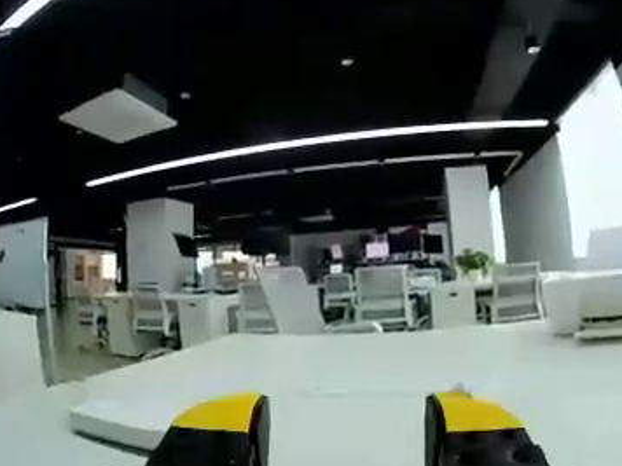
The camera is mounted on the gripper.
The distance from the camera to the point at <544, 124> comes out to 380 cm.
The range from the camera to the point at <561, 362> is 54 cm.
Comparing how far the point at <589, 138> and the point at <568, 226> are from the camera, the nearer is the point at <589, 138>.
The front-to-back separation from the point at <95, 124> back to the point at <381, 123> is 121 cm.
From where the picture was taken, the point at <245, 320> is about 361 cm away.
The direct distance between the point at <589, 138> and the point at <381, 123> works out to 251 cm.
